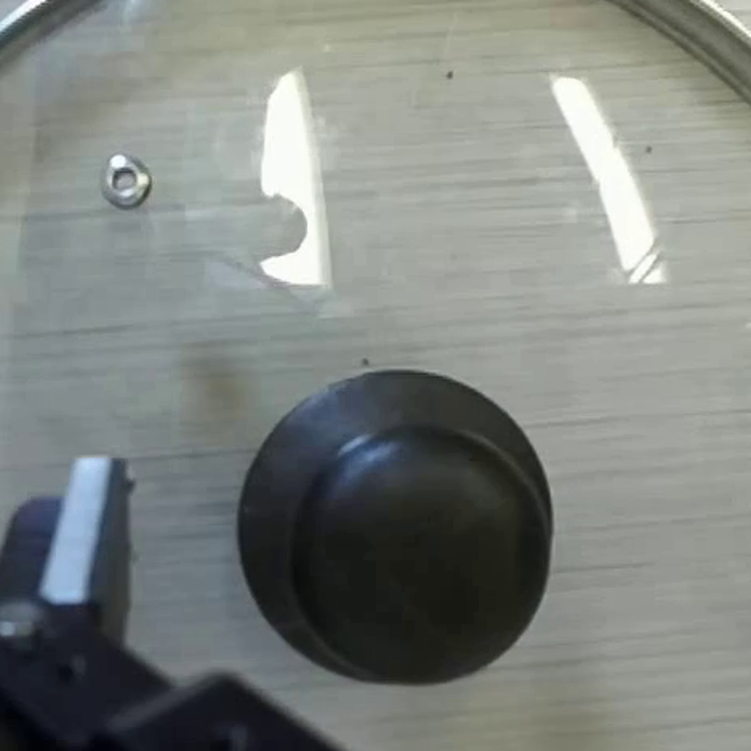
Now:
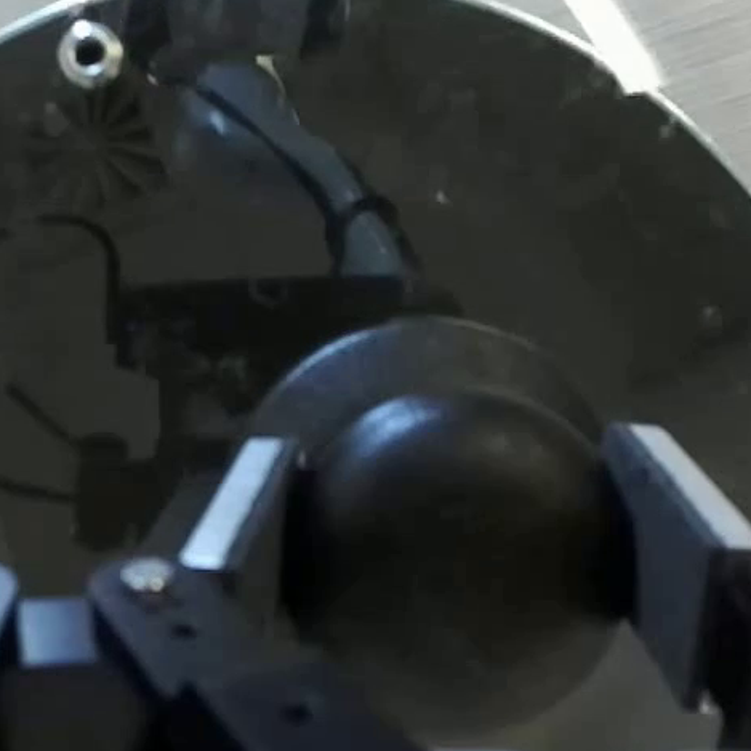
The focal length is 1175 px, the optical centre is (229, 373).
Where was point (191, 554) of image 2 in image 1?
moved
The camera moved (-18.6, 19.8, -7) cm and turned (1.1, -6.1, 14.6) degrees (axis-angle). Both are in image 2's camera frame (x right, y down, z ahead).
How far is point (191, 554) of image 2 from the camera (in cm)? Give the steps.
In image 1: it moved, so can't triangulate
Depth by eye ≈ 13.0 cm
